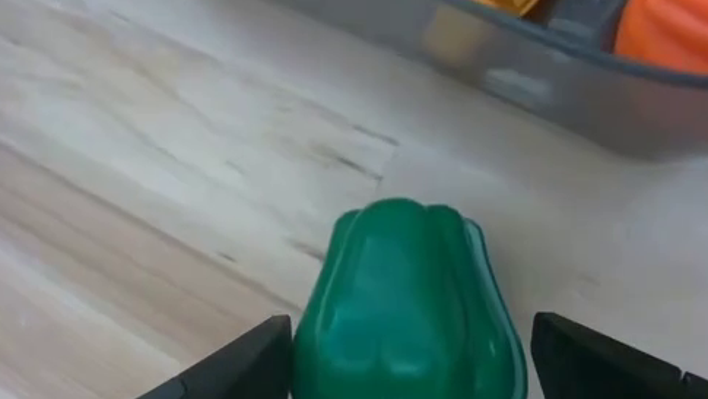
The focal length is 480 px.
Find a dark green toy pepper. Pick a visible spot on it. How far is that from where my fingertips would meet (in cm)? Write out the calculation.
Where the fingertips would meet: at (414, 331), depth ~ 10.9 cm
Dark green toy pepper: at (410, 385), depth ~ 8.3 cm
Ahead = object depth - fingertip depth = 8.3 - 10.9 = -2.6 cm
Right of the fingertips ~ -0.3 cm
Down from the fingertips ~ 0.5 cm
Straight-line distance = sqrt(ahead**2 + right**2 + down**2) = sqrt((-2.6)**2 + (-0.3)**2 + 0.5**2) = 2.7 cm
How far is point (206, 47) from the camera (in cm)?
13.8
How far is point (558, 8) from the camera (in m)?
0.113
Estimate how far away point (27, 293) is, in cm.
15.8
